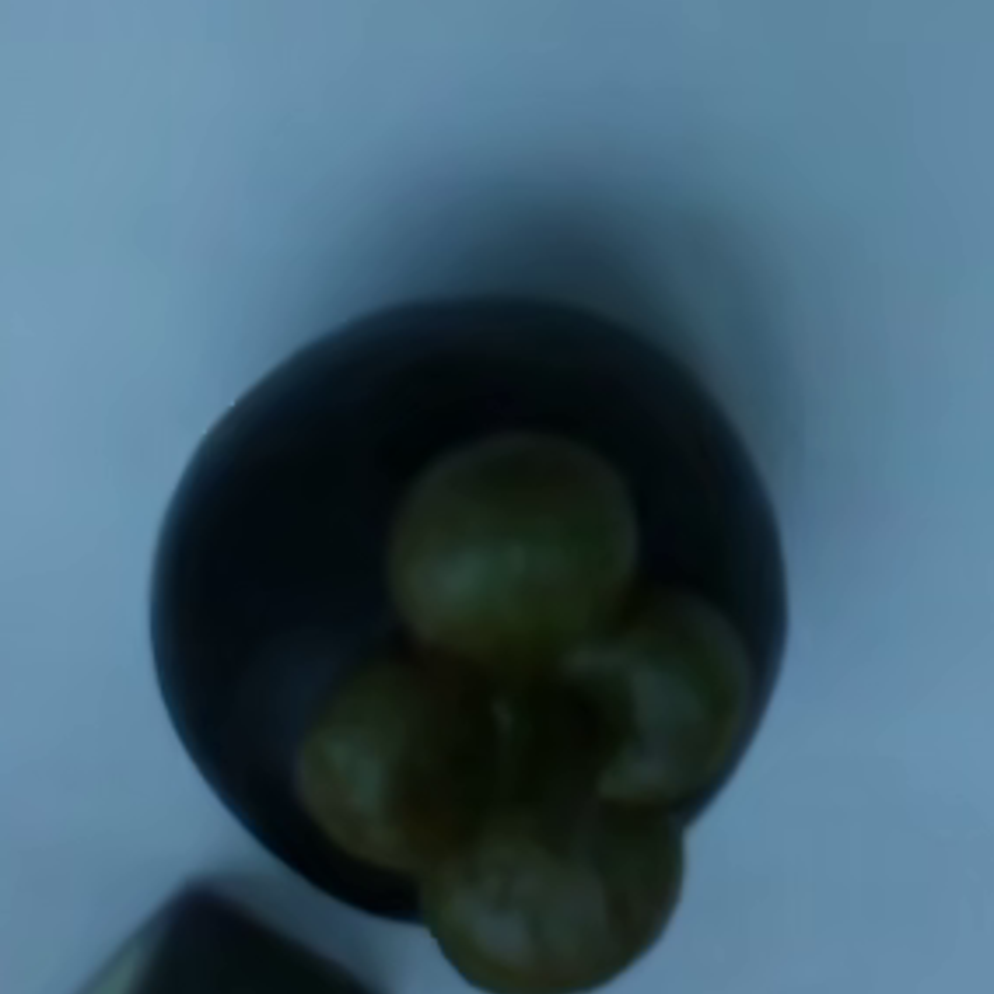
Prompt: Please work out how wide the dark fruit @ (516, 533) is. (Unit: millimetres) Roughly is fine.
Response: 22 mm.

